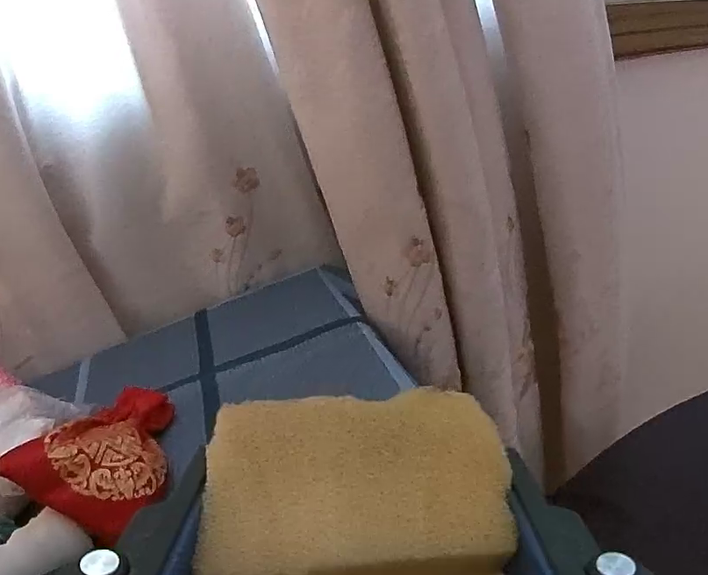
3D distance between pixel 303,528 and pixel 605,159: 0.360 m
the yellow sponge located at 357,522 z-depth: 0.091 m
